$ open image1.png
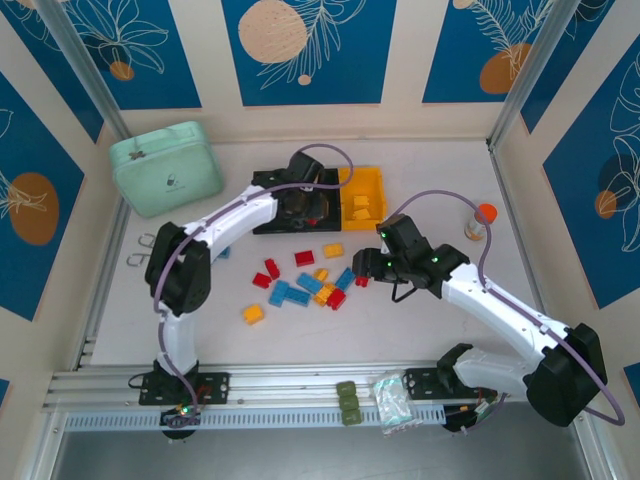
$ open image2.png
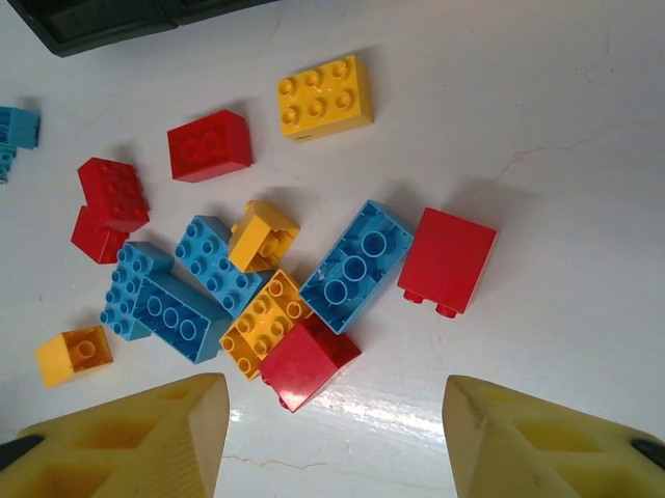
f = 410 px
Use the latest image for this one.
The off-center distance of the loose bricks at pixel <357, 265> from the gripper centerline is 1.1 centimeters right.
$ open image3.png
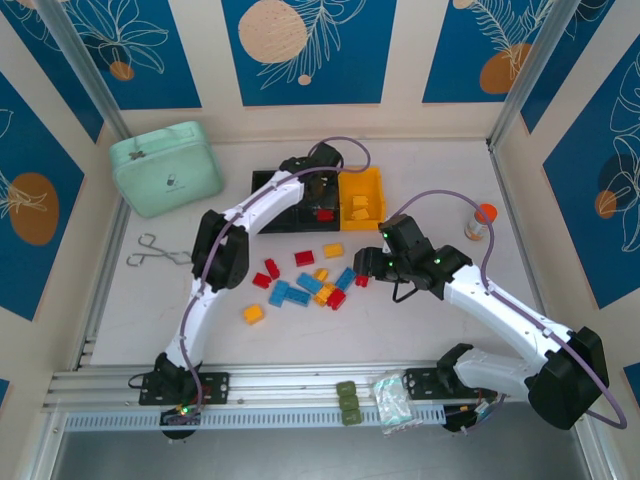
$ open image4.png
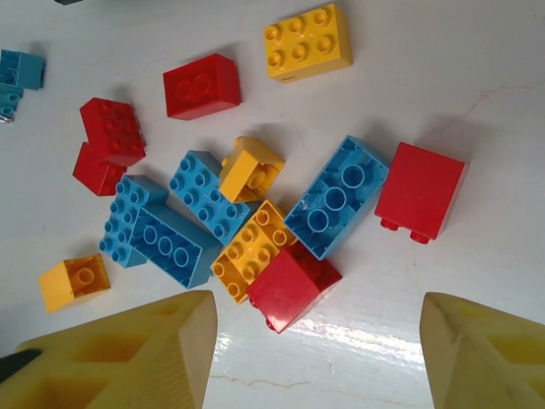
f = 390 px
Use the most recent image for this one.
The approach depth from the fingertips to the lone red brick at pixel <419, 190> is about 9.0 centimeters.
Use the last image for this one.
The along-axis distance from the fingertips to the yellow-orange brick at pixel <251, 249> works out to 12.1 centimeters.
